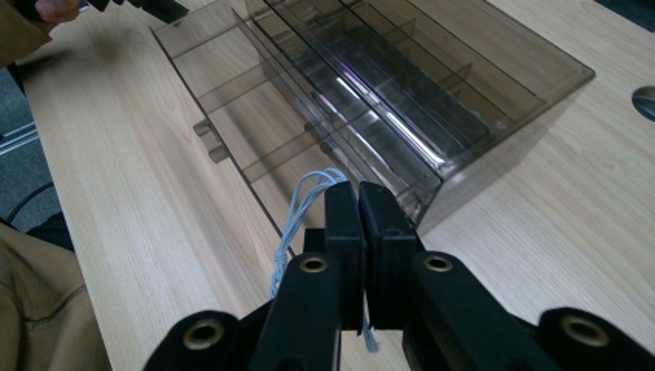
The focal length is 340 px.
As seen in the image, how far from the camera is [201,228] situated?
0.926 feet

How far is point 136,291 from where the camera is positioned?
26.0 cm

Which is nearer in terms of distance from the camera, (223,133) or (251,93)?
(223,133)

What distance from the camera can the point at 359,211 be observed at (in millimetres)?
97

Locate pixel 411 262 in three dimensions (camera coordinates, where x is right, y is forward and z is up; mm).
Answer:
(18, 70, -16)

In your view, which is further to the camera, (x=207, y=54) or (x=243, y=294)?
(x=207, y=54)

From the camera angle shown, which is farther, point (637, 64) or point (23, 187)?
point (23, 187)

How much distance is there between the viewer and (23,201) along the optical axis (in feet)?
3.506

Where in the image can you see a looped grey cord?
(305, 204)

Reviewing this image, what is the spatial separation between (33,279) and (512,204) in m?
0.424

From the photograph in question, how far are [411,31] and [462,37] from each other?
5.7cm

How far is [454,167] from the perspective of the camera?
0.180 metres

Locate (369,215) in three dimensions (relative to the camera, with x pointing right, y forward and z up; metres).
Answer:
(0.011, 0.086, -0.008)

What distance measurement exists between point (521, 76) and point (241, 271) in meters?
0.259

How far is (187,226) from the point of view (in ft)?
0.929

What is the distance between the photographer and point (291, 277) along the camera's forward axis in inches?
2.59

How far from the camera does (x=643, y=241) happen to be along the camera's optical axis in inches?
10.23

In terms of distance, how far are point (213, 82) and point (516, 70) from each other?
28.8cm
